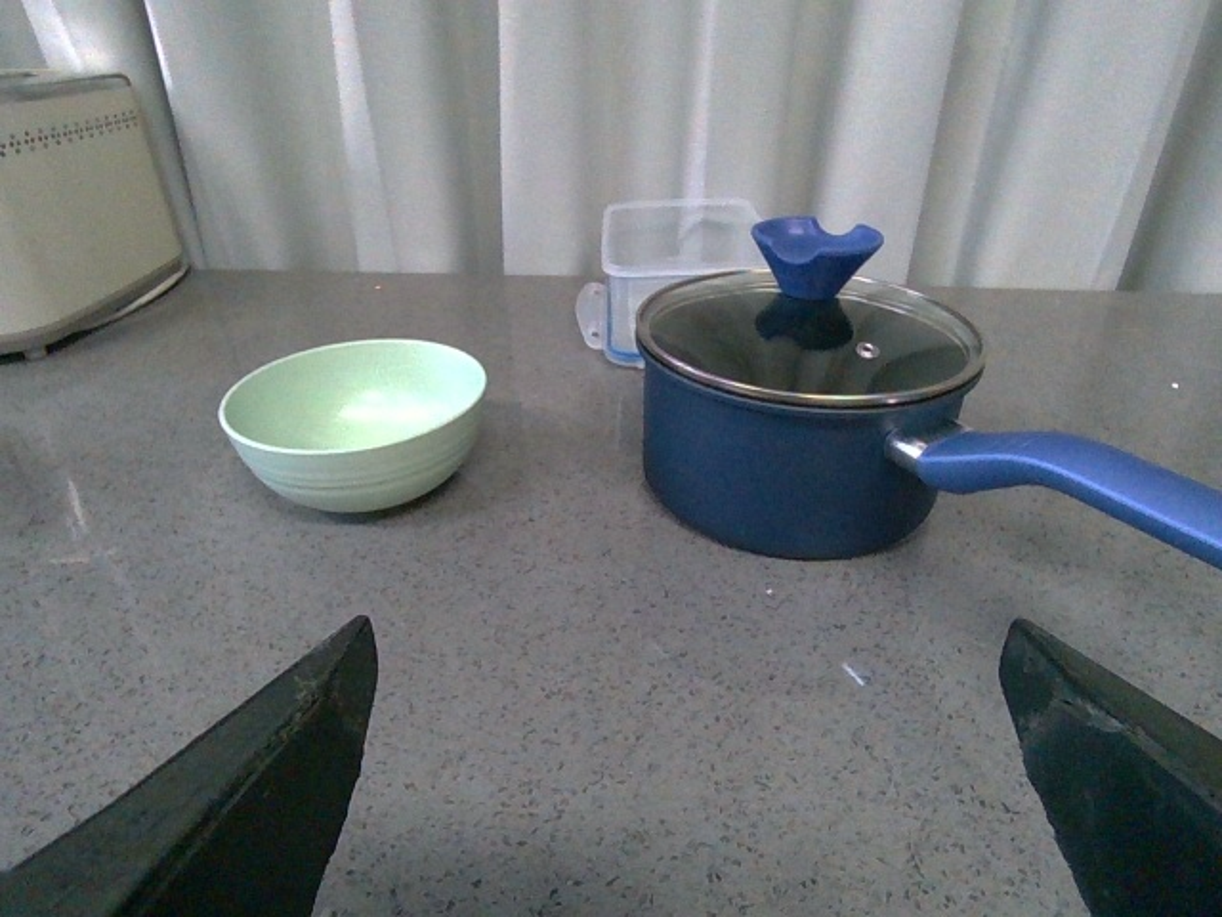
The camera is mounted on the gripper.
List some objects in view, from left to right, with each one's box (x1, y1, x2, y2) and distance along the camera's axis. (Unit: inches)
- white curtain: [0, 0, 1222, 290]; 26.6 in
- beige toaster: [0, 71, 187, 357]; 24.0 in
- light green bowl: [218, 340, 487, 512]; 17.9 in
- clear plastic container: [575, 199, 766, 367]; 29.2 in
- blue pot with lid: [636, 216, 1222, 567]; 12.6 in

